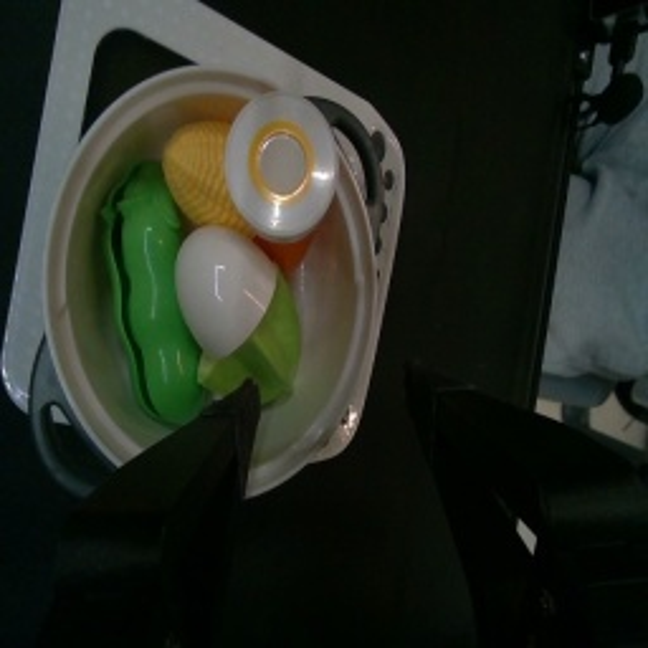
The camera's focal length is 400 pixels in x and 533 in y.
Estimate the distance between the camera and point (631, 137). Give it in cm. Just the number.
50
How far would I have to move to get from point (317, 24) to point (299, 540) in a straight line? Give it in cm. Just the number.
24
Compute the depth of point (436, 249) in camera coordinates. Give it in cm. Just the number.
27
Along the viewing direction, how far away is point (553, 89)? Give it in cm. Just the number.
29
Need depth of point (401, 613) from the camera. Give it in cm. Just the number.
30
